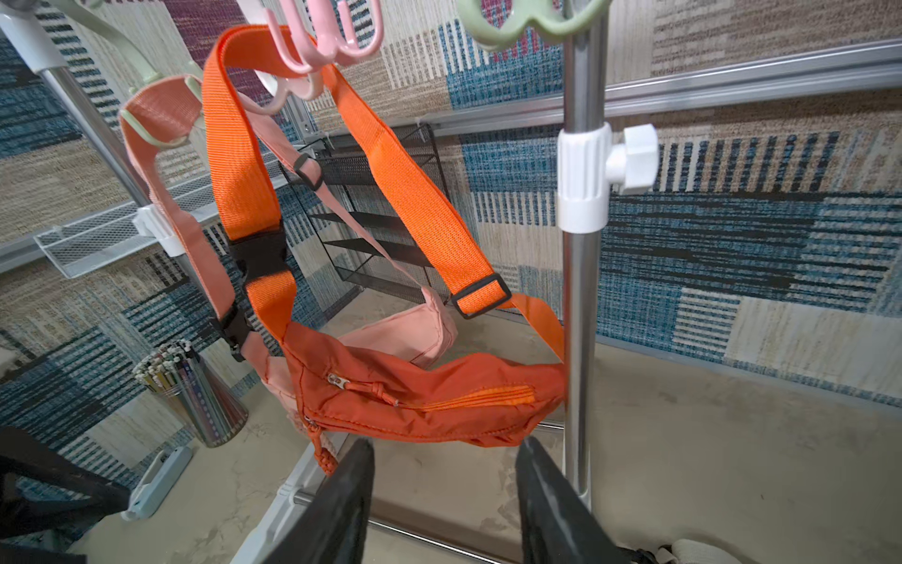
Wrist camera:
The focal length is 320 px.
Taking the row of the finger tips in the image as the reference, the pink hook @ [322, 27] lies above it.
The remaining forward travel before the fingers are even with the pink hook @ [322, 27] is 14.8cm.
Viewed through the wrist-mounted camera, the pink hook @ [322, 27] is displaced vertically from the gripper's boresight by 12.6cm up.
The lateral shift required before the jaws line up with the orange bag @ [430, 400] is 1.8cm left.
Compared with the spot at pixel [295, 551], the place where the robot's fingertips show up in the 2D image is higher.
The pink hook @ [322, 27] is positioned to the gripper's left.
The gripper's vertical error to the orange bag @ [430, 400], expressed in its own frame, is 16.3cm down.
